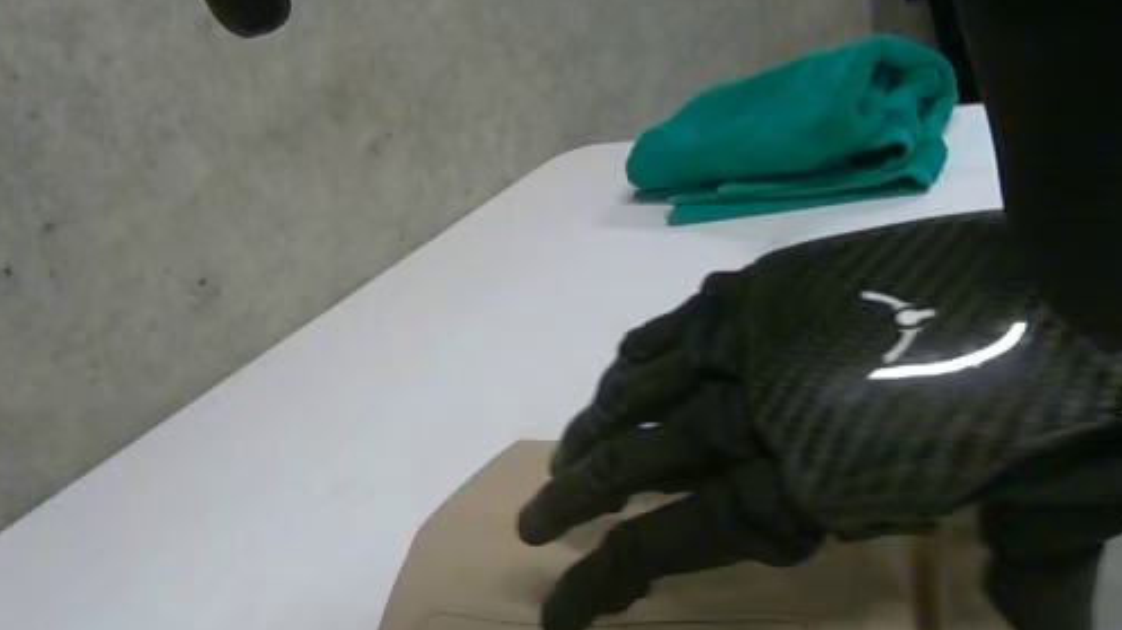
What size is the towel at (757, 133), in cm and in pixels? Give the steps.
Actual size ~ 24.7 cm
Opposite edges: (633, 151), (953, 106)
Apparent size = sqrt((953 - 633)**2 + (151 - 106)**2) = 323 px
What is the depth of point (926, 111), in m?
0.643
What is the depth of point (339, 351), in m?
0.679
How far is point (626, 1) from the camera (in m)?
1.109
